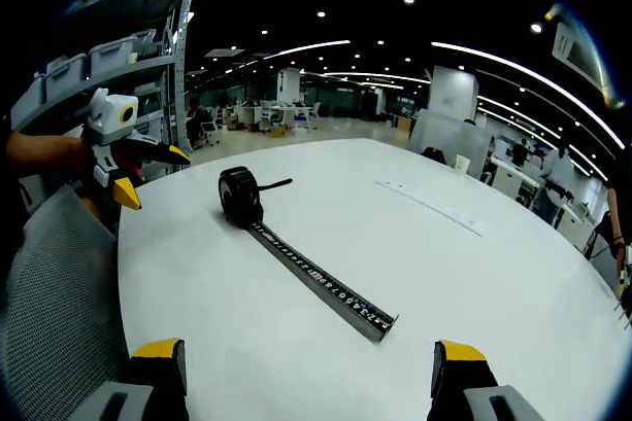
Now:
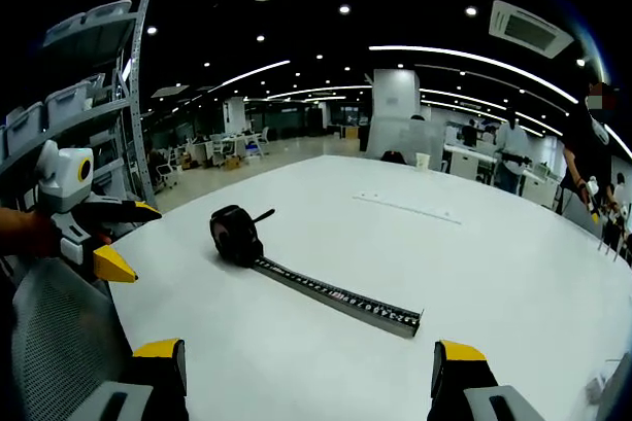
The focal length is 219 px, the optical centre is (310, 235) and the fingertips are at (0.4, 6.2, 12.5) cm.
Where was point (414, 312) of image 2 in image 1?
[388, 315]
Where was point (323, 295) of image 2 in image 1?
[303, 272]
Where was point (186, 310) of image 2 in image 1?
[174, 257]
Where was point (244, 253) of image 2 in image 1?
[242, 215]
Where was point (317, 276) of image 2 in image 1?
[304, 251]
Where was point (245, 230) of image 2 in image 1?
[247, 192]
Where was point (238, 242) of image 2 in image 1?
[238, 203]
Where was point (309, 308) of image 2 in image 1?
[287, 282]
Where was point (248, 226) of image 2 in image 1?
[250, 190]
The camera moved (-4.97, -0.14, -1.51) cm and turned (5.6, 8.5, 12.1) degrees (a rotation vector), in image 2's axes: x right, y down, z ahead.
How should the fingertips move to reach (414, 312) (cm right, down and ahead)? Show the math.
In image 1: (388, 315)
Lens distortion: too large to triangulate
Depth ≈ 21.4 cm
Right of the camera ≈ 11.6 cm
Down from the camera ≈ 8.5 cm
From the fingertips = (right, down, depth) - fingertips = (11.6, 8.5, 21.4) - (0.4, 6.2, 12.5) = (11.2, 2.3, 8.9) cm
Between the fingers? no
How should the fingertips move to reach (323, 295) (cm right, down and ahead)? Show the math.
In image 1: (303, 272)
Lens distortion: small
Corrected for the turn = (303, 272) rotated by (-5.6, -8.5, -12.1) degrees = (280, 299)
Shift in x = 280 - 323 = -43 px
Pixels from centre = 280 - 310 = -30 px
Depth = (focal length × move right - pixels from centre × move ahead) / shift = (219 × (-4.97) - (-30) × (-1.51)) / (-43) = (-1088.43 - 45.3) / (-43) = -1133.73 / (-43) = 26.4 cm
Right of the camera ≈ 1.6 cm
Down from the camera ≈ 7.5 cm
From the fingertips = (right, down, depth) - fingertips = (1.6, 7.5, 26.4) - (0.4, 6.2, 12.5) = (1.2, 1.3, 13.9) cm
Between the fingers? no
